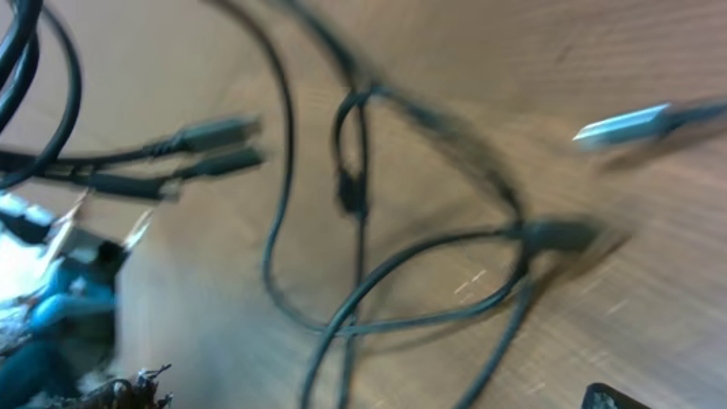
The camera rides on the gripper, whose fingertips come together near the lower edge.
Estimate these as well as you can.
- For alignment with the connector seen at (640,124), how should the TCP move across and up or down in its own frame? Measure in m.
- 0.111 metres to the right; 0.041 metres up.
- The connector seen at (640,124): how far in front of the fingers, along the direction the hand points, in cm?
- 11.2 centimetres.
